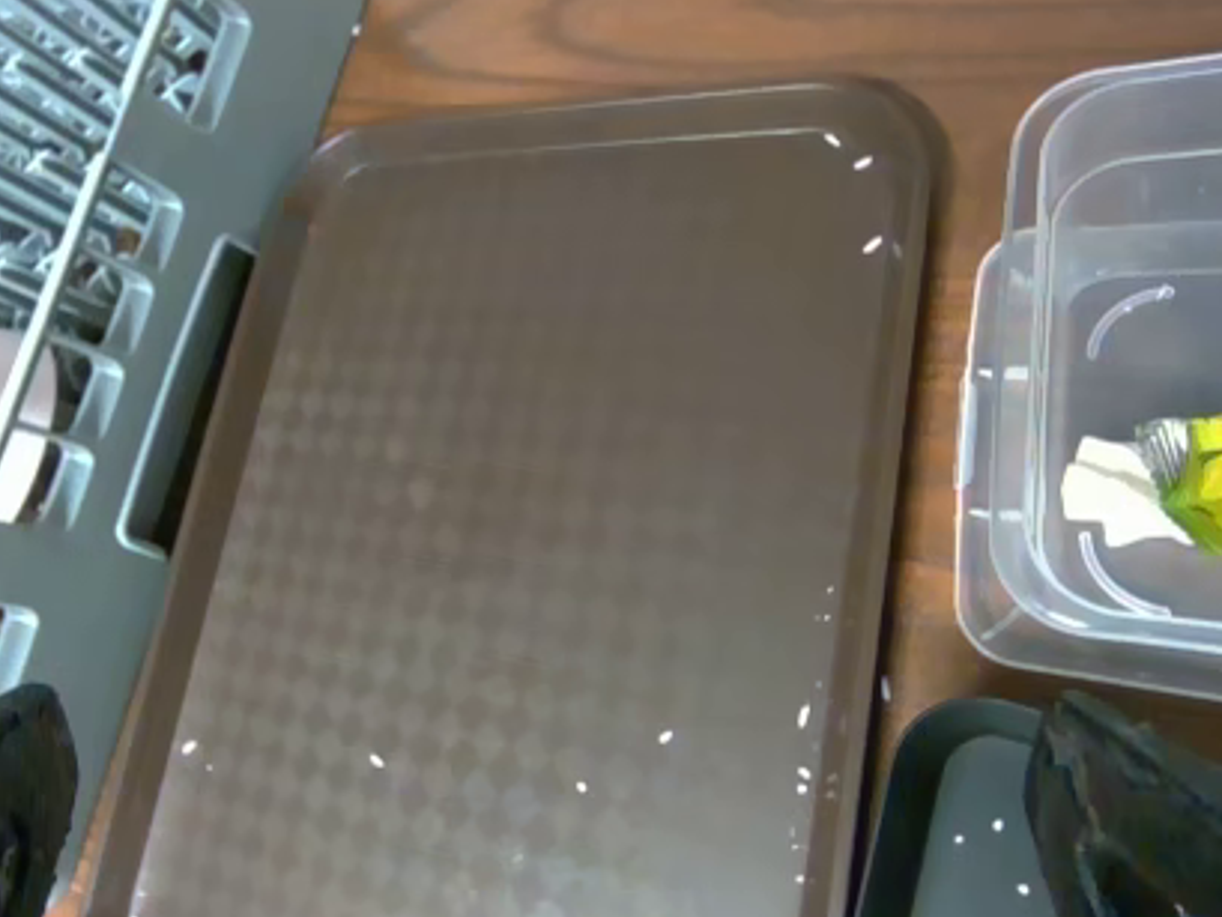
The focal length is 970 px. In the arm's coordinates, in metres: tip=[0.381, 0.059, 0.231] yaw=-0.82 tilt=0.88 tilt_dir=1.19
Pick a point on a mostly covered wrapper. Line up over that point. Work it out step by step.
Mostly covered wrapper: at (1130, 497)
Where the gripper would land: (890, 768)
Error right in the image ≈ 0.074 m
Error up in the image ≈ 0.070 m
Image right, in the arm's axes = (cos(yaw), sin(yaw)) = (cos(-0.82), sin(-0.82)) = (0.682, -0.731)
Image up, in the arm's axes = (-sin(yaw), cos(yaw)) = (0.731, 0.682)
Move = error right · image right + error up · image up = 0.074 · (0.682, -0.731) + 0.070 · (0.731, 0.682) = (0.102, -0.006) m
New position = tip + move = (0.381, 0.059) + (0.102, -0.006) = (0.483, 0.053) m
Length of the move = √(0.102² + (-0.006)²) = 0.102 m
Already lined up (within 0.02 m)? 0.102 ≥ 0.02, so no
